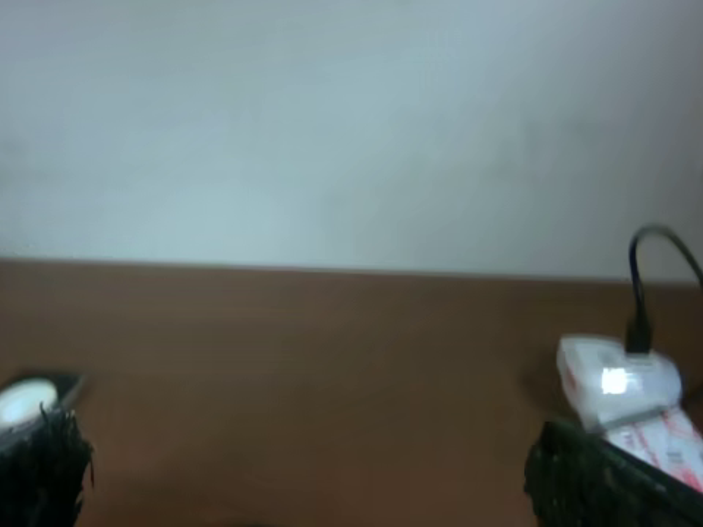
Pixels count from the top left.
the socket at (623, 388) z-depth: 34.5 cm.
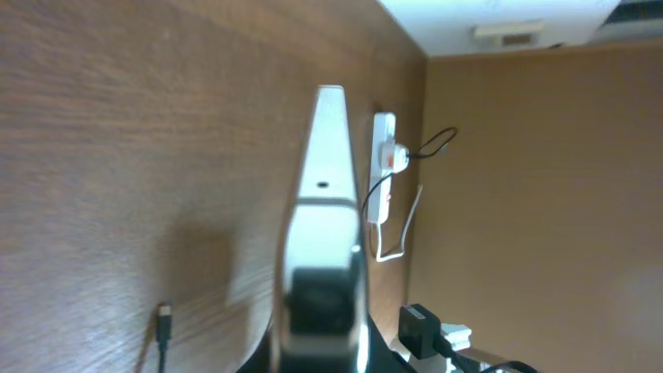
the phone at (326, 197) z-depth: 7.1 cm.
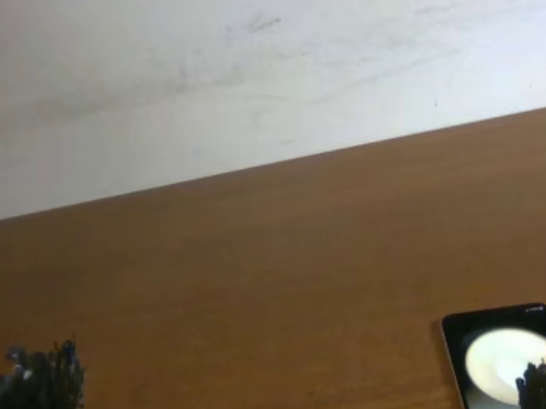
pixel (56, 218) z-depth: 65.6 cm.
